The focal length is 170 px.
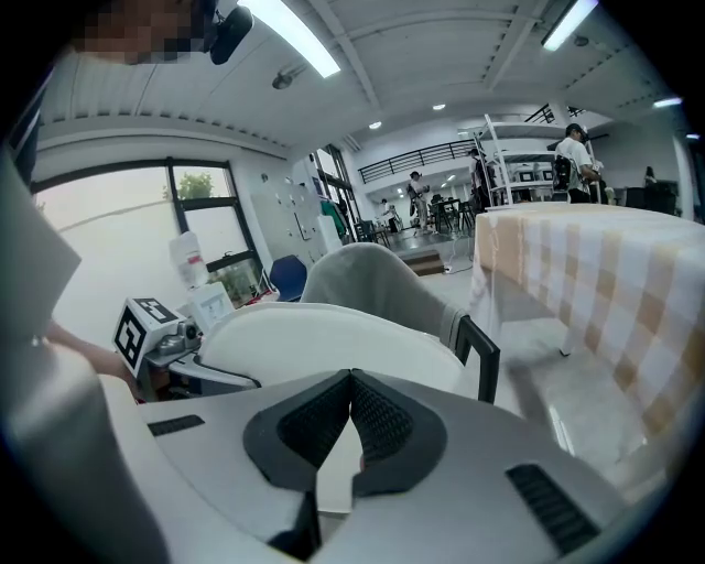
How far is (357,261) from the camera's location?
482 millimetres

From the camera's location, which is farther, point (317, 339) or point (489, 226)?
point (489, 226)

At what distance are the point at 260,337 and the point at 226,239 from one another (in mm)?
2370

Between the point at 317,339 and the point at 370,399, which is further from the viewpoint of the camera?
the point at 317,339

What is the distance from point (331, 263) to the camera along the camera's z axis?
502 mm

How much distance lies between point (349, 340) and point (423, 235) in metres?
4.20

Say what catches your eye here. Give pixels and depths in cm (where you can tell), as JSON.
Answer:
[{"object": "grey chair", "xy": [381, 281], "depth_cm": 46.0}, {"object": "checked table", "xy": [595, 263]}]

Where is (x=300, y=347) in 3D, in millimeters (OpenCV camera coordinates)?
(-58, 69, 175)

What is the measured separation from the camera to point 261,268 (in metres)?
2.25

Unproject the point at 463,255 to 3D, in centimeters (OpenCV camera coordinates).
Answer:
(185.1, -51.6, 244.8)

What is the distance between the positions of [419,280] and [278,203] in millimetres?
2088

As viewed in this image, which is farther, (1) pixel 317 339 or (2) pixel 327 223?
(2) pixel 327 223

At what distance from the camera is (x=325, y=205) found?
303.0 centimetres

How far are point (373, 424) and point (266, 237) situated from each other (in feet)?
8.01

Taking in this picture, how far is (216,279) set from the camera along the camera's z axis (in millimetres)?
1742

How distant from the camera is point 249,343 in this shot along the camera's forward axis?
0.545 feet

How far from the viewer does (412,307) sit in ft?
1.37

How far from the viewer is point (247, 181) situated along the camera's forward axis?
186.4 centimetres
